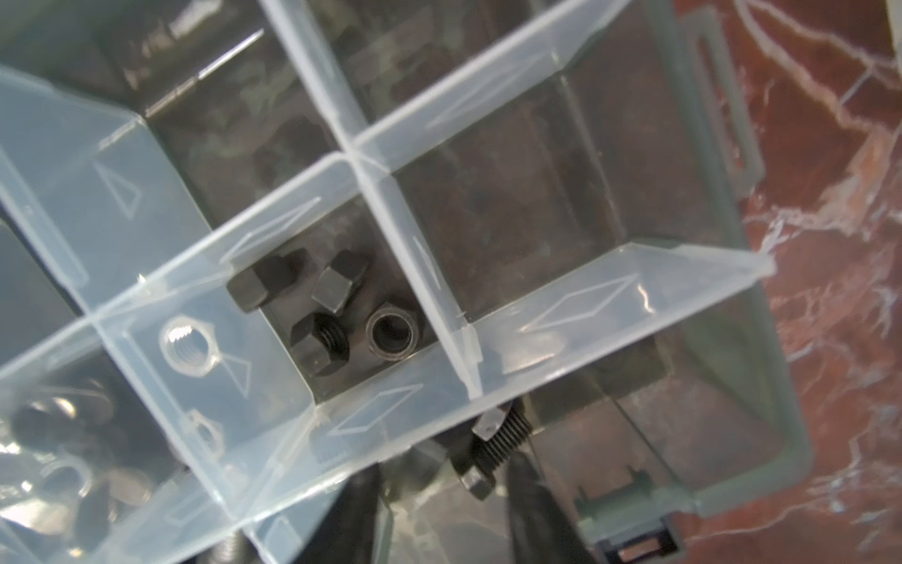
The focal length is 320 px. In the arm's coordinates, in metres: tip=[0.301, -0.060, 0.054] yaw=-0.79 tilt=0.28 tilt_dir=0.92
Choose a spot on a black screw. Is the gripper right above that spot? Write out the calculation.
Black screw: pixel (491, 446)
Going straight down, the gripper lands at: (447, 387)
Error right in the image ≈ 0.018 m
Error up in the image ≈ -0.015 m
Image right, in the arm's axes = (cos(yaw), sin(yaw)) = (cos(-0.79), sin(-0.79)) = (0.704, -0.710)
Image up, in the arm's axes = (-sin(yaw), cos(yaw)) = (0.710, 0.704)
Move = error right * image right + error up * image up = 0.018 * (0.704, -0.710) + (-0.015) * (0.710, 0.704) = (0.002, -0.023) m
Goal = tip + move = (0.301, -0.060) + (0.002, -0.023) = (0.303, -0.083) m
Length of the move = sqrt(0.002^2 + (-0.023)^2) = 0.023 m
Lined up (within 0.02 m)? 0.023 >= 0.02, so no
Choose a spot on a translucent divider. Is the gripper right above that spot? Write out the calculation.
Translucent divider: pixel (390, 419)
Going straight down, the gripper lands at: (447, 387)
Error right in the image ≈ -0.016 m
Error up in the image ≈ 0.013 m (measured parallel to the ground, though from here the point appears below the landing spot)
Image right, in the arm's axes = (cos(yaw), sin(yaw)) = (cos(-0.79), sin(-0.79)) = (0.704, -0.710)
Image up, in the arm's axes = (-sin(yaw), cos(yaw)) = (0.710, 0.704)
Move = error right * image right + error up * image up = -0.016 * (0.704, -0.710) + 0.013 * (0.710, 0.704) = (-0.002, 0.021) m
Goal = tip + move = (0.301, -0.060) + (-0.002, 0.021) = (0.299, -0.039) m
Length of the move = sqrt((-0.002)^2 + 0.021^2) = 0.021 m
Lined up (within 0.02 m)? 0.021 >= 0.02, so no
